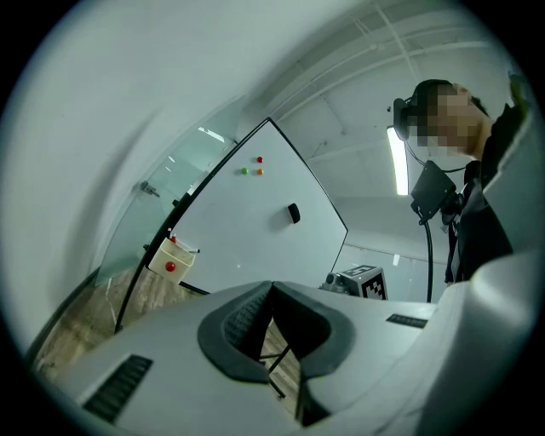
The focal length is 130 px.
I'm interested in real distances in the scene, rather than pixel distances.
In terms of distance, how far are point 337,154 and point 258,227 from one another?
2.56 metres

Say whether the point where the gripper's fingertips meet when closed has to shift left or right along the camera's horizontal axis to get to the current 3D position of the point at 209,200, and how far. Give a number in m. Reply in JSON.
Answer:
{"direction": "left", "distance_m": 0.253}

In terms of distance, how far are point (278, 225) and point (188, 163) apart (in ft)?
3.97

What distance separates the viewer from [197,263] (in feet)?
1.47

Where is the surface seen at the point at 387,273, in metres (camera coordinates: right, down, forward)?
(2.417, 1.199, 2.057)

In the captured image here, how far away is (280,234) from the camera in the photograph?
0.67 meters

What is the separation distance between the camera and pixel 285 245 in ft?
2.28

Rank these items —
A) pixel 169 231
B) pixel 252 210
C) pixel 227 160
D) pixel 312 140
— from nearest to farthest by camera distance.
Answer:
pixel 169 231 → pixel 227 160 → pixel 252 210 → pixel 312 140

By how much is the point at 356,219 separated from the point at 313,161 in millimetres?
1841

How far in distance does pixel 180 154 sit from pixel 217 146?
645 mm

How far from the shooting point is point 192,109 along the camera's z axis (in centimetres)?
64.2

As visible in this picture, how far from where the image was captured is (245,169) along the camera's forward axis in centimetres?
52.7

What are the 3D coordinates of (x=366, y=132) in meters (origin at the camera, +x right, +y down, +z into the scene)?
(1.588, -1.439, 1.653)

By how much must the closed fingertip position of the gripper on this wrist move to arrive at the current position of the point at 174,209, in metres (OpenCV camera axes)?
(-0.354, -0.079, 0.278)

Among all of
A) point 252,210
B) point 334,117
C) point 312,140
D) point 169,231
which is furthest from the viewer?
point 312,140

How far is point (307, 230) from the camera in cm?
78.7

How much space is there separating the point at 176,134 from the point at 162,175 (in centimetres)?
37.7

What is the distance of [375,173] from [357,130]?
1.04 m

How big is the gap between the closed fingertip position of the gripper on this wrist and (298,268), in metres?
0.73

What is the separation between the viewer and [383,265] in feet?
7.14

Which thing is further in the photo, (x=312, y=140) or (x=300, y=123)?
(x=312, y=140)

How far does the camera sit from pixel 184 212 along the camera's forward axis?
0.41 metres

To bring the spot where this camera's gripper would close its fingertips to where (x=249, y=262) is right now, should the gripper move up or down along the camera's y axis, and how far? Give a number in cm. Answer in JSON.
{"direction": "down", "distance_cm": 16.1}

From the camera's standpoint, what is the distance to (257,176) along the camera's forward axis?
572 mm

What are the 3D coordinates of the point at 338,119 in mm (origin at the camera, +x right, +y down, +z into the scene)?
(1125, -1673, 1745)

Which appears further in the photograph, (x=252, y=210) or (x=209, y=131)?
(x=209, y=131)

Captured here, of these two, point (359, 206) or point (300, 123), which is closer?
point (300, 123)
